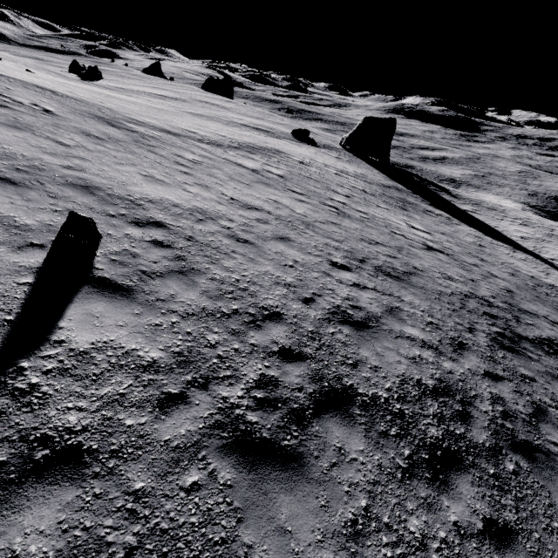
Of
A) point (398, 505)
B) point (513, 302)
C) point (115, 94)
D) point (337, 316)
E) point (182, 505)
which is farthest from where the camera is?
point (115, 94)

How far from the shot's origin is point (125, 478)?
10.4ft

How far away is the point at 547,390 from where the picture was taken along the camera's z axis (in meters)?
7.92

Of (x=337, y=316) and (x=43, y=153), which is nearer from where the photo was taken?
(x=337, y=316)

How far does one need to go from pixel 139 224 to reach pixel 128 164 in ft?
14.2

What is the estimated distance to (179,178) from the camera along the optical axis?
35.3 feet

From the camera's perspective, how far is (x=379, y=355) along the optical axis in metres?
6.54

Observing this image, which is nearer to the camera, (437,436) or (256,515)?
(256,515)

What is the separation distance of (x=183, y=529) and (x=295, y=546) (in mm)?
1335

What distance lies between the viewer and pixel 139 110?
21516mm

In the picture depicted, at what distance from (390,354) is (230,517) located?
15.8ft

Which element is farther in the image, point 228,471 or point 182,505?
point 228,471

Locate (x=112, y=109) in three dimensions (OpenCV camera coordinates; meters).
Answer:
(-10.23, -10.45, 17.19)

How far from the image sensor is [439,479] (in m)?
4.65

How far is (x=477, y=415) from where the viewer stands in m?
6.09

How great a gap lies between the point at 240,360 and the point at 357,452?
2449 mm

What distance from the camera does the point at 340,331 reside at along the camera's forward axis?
6707 millimetres

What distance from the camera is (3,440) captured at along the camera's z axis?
9.87 ft

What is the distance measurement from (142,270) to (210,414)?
11.3ft

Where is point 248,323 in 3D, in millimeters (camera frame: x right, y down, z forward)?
(-634, 928, 5883)

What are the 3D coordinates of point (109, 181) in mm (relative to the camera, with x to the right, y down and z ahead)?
(-5086, -2915, 8367)

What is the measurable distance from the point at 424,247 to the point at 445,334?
7680mm

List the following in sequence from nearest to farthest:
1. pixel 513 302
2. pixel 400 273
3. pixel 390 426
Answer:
pixel 390 426, pixel 400 273, pixel 513 302
